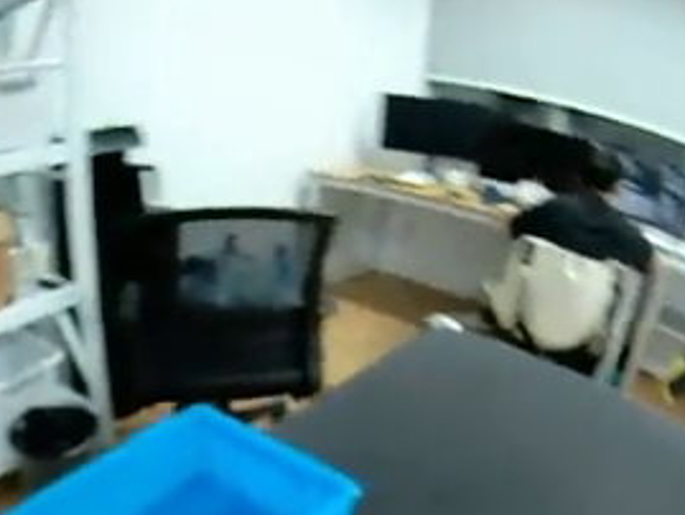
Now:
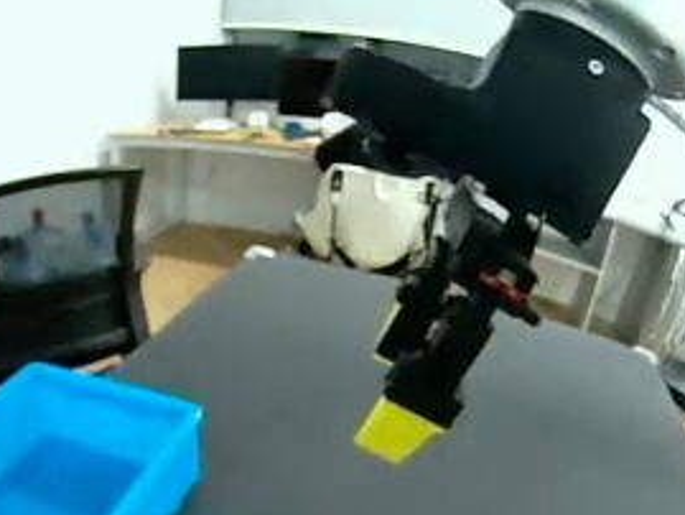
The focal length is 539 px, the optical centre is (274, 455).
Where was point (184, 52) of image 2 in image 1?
[390, 99]
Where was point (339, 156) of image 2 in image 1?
[533, 229]
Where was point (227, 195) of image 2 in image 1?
[420, 250]
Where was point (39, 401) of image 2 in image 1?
[201, 444]
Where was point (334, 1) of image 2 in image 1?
[538, 66]
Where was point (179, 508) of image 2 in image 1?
out of view
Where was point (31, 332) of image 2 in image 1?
[208, 355]
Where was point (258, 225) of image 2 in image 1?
[447, 286]
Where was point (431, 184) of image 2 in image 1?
[619, 270]
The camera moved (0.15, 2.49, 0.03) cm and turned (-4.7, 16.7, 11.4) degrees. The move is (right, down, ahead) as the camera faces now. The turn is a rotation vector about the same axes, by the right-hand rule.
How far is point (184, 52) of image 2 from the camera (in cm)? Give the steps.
In image 1: (390, 99)
Lens distortion: too large to triangulate
Estimated depth ≈ 238.7 cm
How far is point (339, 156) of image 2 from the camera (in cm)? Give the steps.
In image 1: (533, 229)
Lens distortion: too large to triangulate
Estimated depth ≈ 181.7 cm
